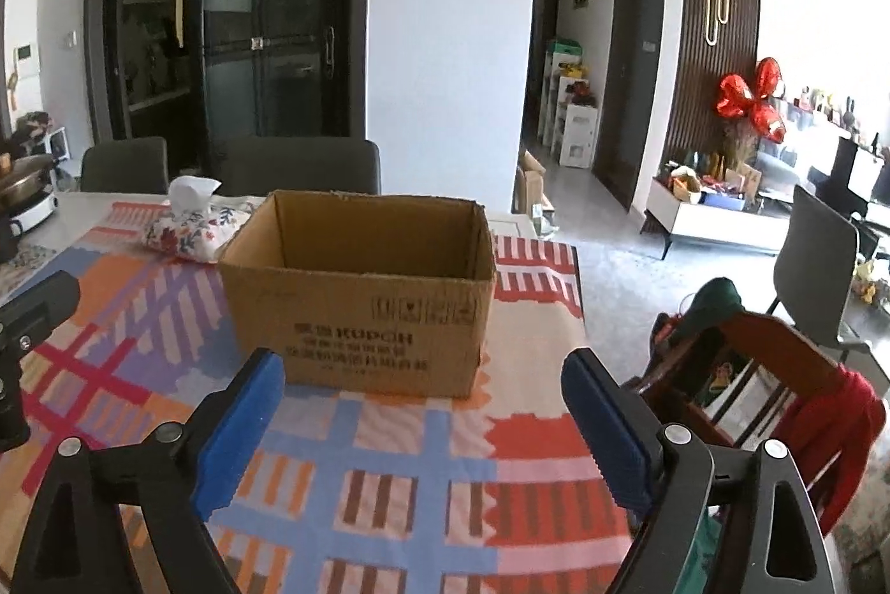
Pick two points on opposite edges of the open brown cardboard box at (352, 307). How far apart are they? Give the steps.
Physical size: about 20.7 cm
Opposite edges: (346, 391), (362, 193)
Size in the image = sqrt((362 - 346)^2 + (391 - 193)^2) = 199 px
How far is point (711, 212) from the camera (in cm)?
184.2
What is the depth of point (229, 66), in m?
1.47
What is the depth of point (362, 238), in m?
0.44
